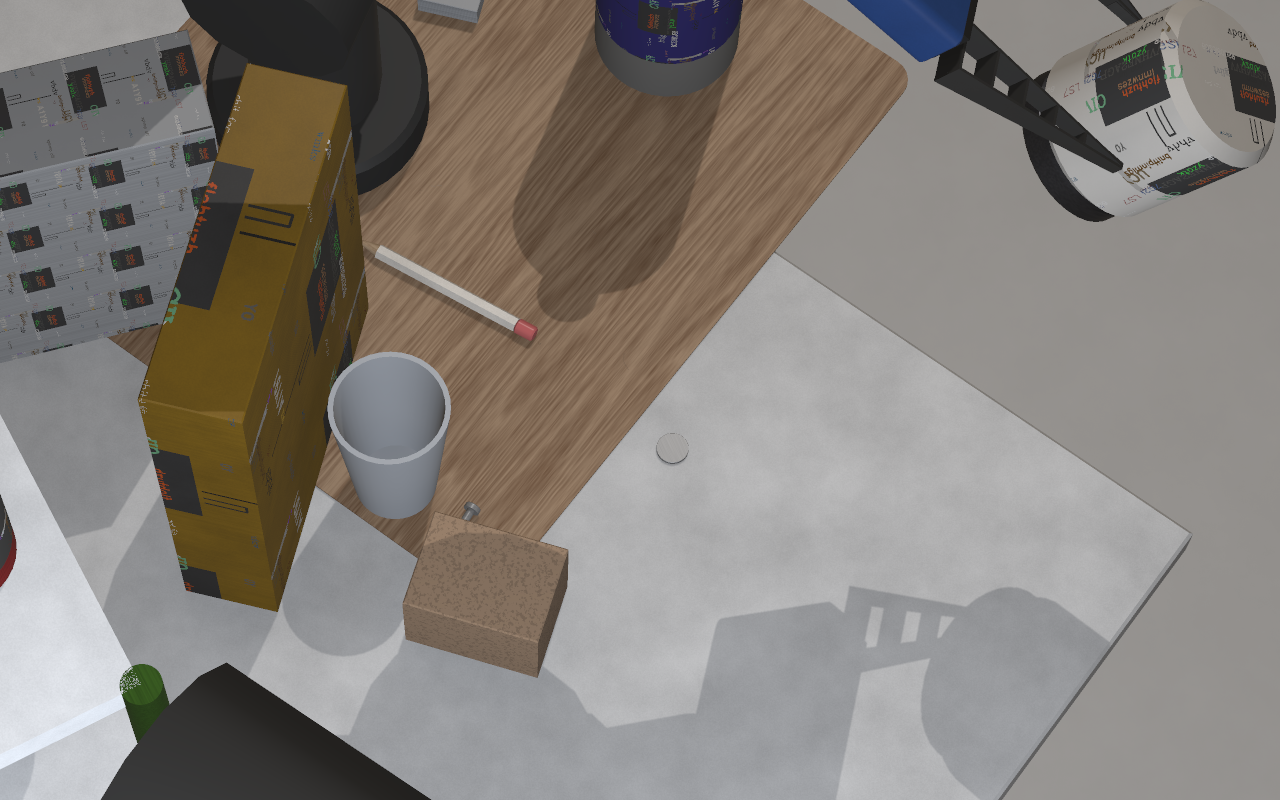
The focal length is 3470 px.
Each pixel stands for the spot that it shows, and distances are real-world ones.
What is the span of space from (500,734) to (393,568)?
0.381 feet

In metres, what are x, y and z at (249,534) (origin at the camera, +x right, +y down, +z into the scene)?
(-0.208, 0.072, 1.850)

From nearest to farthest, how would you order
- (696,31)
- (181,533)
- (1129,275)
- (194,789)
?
1. (194,789)
2. (181,533)
3. (696,31)
4. (1129,275)

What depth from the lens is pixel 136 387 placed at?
2.010 metres

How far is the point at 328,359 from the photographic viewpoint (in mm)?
1929

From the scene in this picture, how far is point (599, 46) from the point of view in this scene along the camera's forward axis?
2.098 meters

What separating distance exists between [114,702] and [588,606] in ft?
1.631

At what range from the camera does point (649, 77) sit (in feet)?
6.816

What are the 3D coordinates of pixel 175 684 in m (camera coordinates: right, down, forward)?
(-0.259, 0.159, 1.937)

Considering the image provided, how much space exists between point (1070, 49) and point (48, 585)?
1.632m

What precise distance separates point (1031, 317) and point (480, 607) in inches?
42.43

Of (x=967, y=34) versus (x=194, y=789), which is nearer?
(x=194, y=789)

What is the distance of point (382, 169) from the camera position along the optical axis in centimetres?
204.6

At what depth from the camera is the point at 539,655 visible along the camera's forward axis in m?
1.918

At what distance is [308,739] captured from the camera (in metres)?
1.360

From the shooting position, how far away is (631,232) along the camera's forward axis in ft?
6.753

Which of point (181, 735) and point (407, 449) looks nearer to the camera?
point (181, 735)
